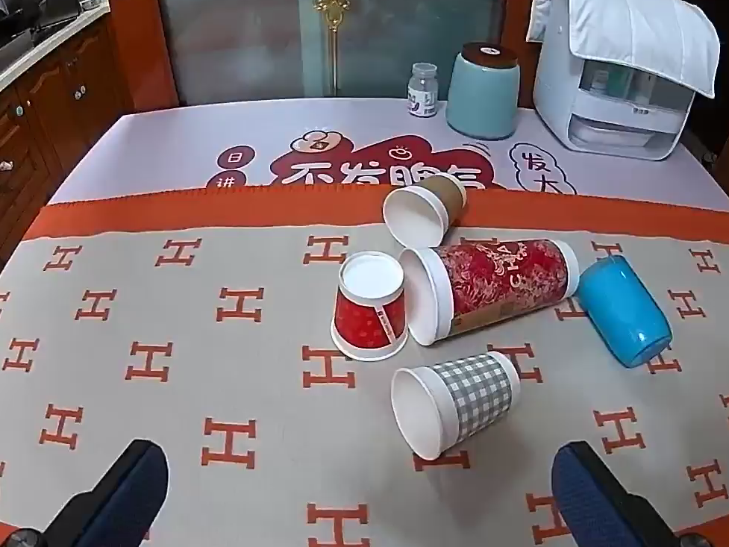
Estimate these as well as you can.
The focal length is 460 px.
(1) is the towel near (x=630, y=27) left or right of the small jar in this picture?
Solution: right
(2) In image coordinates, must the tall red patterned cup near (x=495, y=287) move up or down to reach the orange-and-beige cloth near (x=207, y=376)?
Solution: down
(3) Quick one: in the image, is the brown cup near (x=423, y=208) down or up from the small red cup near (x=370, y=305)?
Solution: up
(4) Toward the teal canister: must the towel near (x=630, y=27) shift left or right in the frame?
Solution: left
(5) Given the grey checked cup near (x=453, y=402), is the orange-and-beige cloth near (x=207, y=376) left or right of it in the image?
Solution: left
